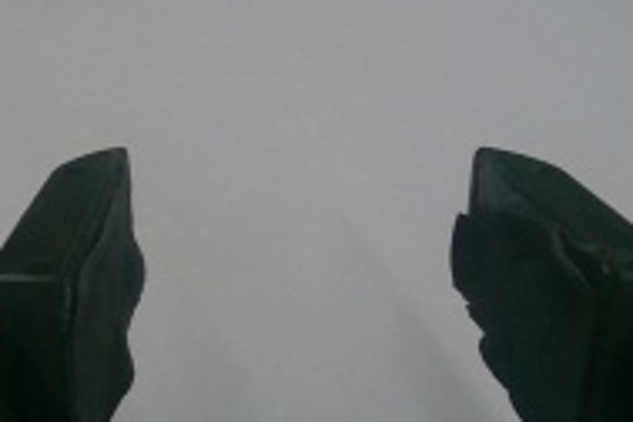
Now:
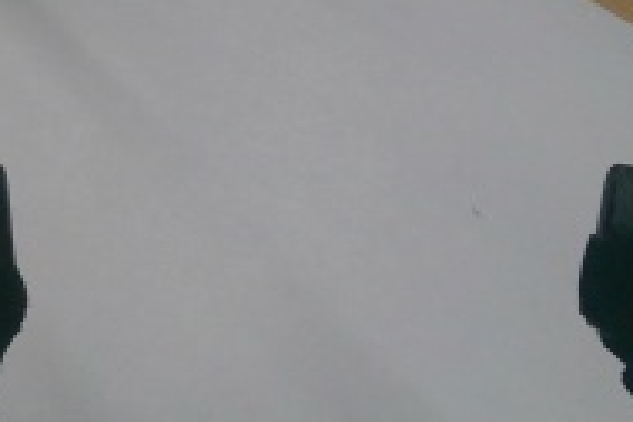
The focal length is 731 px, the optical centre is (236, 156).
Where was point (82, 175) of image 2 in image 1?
[267, 193]
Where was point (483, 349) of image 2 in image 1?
out of view
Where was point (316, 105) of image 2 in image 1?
[540, 132]
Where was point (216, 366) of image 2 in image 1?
out of view
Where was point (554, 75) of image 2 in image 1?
out of view
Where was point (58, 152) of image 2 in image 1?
[246, 162]
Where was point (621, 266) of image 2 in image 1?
on the gripper
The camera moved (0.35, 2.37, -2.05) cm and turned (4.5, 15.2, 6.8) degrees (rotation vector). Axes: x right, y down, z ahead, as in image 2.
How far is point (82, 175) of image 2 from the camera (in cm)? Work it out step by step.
Match in image 1: (267, 193)
Lens distortion: small
Without the rotation = (267, 193) rotated by (-4.5, -15.2, -6.8) degrees = (78, 260)
Parallax in y = 260 - 175 = 85 px
Pixels from centre = 260 - 156 = 104 px
Depth = (focal length × move down - pixels from centre × move ahead) / parallax = (731 × 2.37 - 104 × (-2.05)) / 85 = (1732.47 - (-213.2)) / 85 = 1945.67 / 85 = 22.9 cm
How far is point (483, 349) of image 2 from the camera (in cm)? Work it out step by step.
Match in image 1: out of view, so can't triangulate
Depth ≈ 20.7 cm
